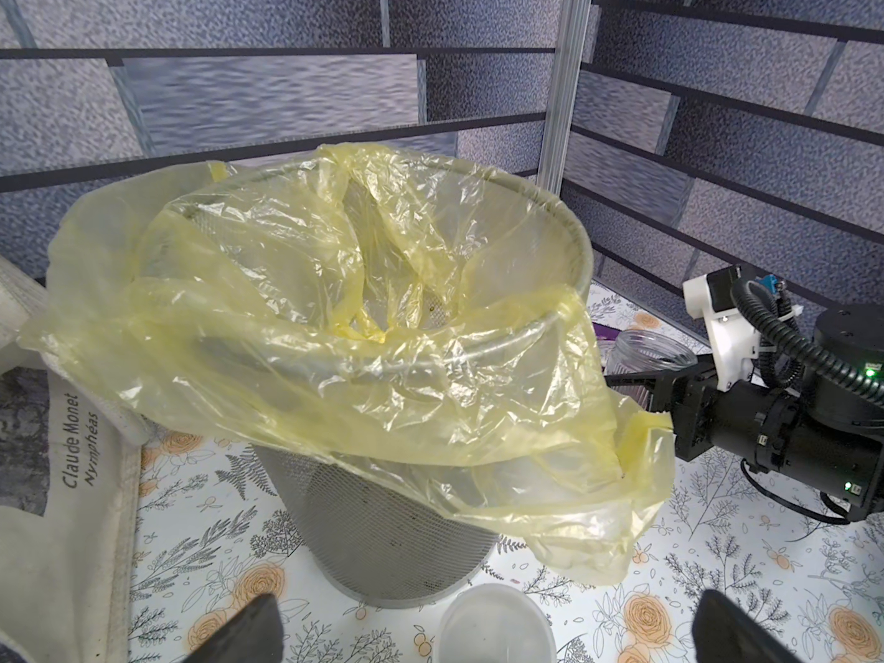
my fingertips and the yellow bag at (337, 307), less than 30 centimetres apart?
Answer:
Yep
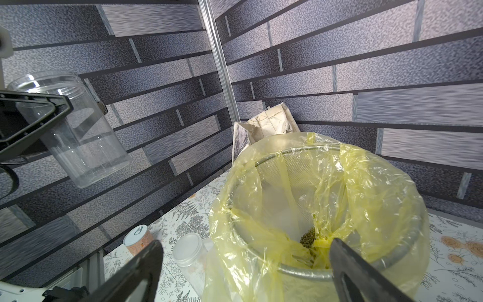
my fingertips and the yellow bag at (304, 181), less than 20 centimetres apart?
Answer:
Nope
